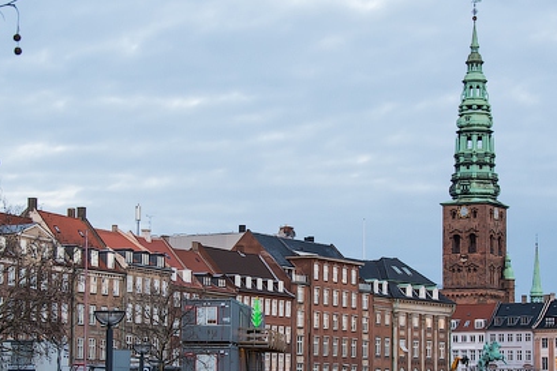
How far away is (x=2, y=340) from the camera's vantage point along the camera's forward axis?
7908 cm

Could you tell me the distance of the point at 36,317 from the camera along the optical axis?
67.7 m

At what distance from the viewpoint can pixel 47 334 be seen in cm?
6811

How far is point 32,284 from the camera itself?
73.7 metres
